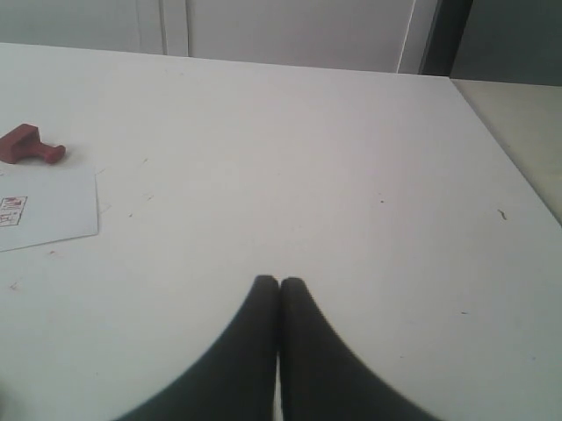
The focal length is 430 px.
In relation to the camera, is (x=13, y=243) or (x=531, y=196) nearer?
(x=13, y=243)

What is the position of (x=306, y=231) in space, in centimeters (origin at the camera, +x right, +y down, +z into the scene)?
(2.3, 3.5, 38.8)

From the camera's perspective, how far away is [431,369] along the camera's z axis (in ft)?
0.941

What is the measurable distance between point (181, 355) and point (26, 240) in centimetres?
17.4

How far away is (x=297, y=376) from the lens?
0.070 m

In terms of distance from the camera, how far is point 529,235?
0.402m

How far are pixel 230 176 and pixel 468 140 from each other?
0.992ft

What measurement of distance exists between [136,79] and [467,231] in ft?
1.588

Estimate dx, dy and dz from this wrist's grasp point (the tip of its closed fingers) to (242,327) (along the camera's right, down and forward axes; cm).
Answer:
(-0.7, -0.4, -3.2)

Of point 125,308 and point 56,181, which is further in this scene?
point 56,181

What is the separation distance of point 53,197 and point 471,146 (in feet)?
1.518

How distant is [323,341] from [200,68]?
64.6 centimetres

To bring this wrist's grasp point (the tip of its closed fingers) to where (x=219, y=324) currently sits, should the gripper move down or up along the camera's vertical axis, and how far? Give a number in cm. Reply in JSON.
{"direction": "down", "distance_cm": 6.2}

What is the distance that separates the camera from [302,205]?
416mm

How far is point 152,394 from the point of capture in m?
0.263

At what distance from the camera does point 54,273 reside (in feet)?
1.091

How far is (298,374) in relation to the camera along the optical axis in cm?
7.1

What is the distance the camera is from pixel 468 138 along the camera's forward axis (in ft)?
1.789

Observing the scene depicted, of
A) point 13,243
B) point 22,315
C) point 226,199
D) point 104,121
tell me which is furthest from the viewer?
point 104,121

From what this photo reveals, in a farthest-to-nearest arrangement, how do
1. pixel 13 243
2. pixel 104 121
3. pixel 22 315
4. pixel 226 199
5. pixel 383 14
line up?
1. pixel 383 14
2. pixel 104 121
3. pixel 226 199
4. pixel 13 243
5. pixel 22 315

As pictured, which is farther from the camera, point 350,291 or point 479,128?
point 479,128

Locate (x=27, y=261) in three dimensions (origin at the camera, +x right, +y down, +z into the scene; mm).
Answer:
(-196, 55, 340)

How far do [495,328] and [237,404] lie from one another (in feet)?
1.013

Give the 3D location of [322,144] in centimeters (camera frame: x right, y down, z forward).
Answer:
(5.1, -5.6, 51.1)

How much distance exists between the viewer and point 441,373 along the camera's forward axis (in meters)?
0.286

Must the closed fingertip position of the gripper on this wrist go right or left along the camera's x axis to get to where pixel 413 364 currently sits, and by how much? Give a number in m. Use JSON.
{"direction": "right", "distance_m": 0.089}

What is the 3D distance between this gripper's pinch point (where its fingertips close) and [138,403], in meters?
0.187
